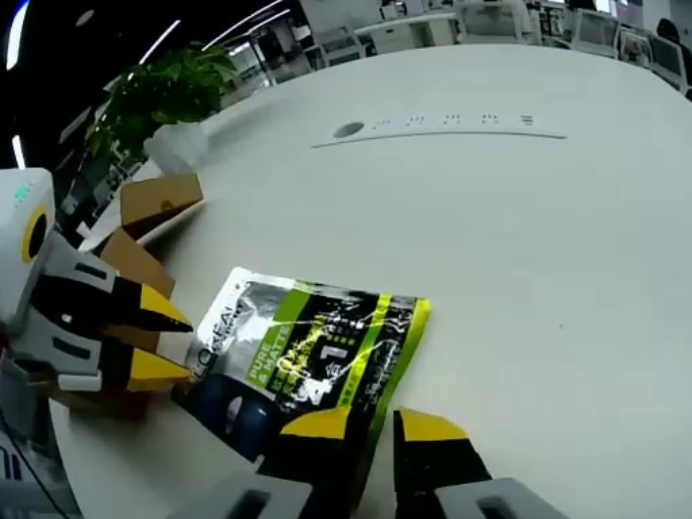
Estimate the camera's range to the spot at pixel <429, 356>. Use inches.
5.1 in

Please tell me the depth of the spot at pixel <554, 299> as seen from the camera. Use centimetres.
11.9 cm

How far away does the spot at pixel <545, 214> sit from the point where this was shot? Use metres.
0.154 m

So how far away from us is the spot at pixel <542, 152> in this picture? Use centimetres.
19.3 cm

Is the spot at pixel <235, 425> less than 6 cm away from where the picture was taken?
No

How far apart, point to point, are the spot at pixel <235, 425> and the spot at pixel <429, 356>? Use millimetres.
118 mm

